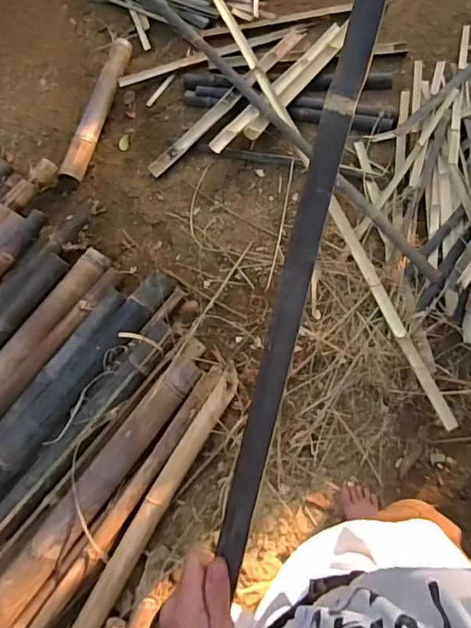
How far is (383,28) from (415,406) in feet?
5.80

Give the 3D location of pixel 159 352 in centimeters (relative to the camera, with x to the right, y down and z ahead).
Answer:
(-22.0, 9.4, 159.9)

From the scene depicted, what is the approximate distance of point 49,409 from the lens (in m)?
1.58

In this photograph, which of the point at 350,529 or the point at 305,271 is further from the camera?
the point at 350,529

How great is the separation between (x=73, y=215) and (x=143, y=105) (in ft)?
2.08

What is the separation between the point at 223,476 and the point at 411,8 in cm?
214.8

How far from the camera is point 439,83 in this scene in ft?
5.80

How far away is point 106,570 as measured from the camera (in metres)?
1.48

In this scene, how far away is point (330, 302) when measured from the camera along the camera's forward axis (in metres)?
1.58

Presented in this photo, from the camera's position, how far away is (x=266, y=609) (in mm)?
564

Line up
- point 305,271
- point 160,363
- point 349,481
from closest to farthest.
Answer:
point 305,271
point 349,481
point 160,363

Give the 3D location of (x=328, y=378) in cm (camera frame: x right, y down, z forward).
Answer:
(29.6, 17.9, 151.5)

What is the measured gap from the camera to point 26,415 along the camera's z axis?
162.2cm

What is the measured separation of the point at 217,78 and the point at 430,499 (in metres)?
1.77

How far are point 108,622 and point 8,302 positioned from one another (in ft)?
3.22

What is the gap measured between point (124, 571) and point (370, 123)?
5.470 ft

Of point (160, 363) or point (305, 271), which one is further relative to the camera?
point (160, 363)

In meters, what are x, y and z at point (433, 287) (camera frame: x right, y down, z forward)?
(0.647, -0.094, 1.499)

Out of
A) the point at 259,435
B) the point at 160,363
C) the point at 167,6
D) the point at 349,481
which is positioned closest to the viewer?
the point at 259,435

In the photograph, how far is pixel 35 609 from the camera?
149.8 centimetres

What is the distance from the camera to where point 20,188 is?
1951 millimetres

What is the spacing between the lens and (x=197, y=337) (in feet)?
5.42

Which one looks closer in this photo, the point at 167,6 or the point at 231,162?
the point at 231,162
